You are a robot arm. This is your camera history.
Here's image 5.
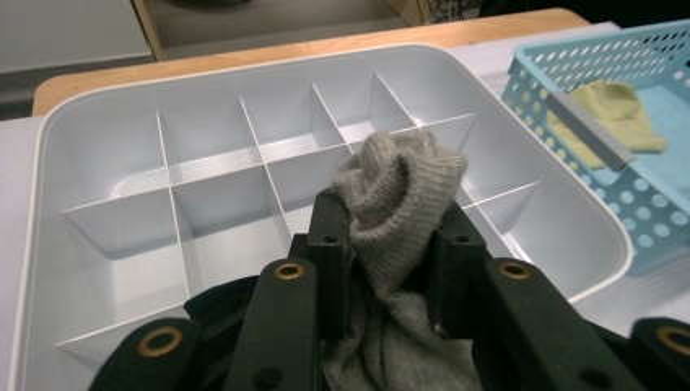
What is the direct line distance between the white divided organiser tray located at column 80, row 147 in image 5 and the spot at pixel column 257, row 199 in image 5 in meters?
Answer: 0.125
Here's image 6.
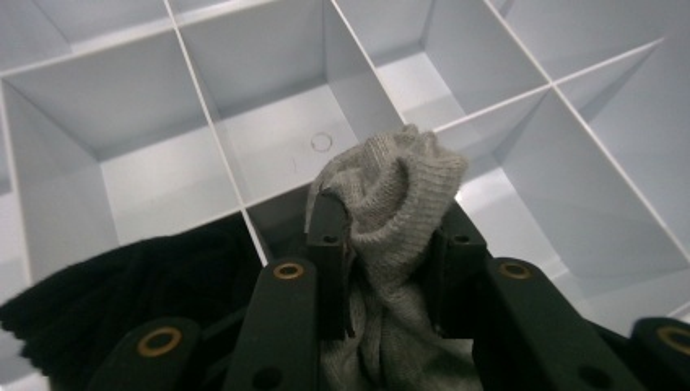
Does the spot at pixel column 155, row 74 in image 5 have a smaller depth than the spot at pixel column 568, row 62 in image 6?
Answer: No.
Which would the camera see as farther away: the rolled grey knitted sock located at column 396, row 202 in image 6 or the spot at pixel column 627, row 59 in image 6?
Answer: spot at pixel column 627, row 59 in image 6
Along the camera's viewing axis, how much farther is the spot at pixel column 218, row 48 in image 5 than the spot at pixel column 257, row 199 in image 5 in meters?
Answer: 1.191
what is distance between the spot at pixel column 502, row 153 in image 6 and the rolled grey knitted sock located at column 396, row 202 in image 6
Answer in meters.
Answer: 0.117
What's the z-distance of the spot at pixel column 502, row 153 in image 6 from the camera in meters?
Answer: 0.175
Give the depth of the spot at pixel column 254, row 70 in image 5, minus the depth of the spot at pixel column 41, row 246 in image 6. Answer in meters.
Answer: 0.168
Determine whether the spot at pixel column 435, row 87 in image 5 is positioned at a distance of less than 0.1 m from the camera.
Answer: No.
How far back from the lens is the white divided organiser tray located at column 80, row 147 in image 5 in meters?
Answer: 0.241
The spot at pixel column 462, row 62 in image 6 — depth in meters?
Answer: 0.177
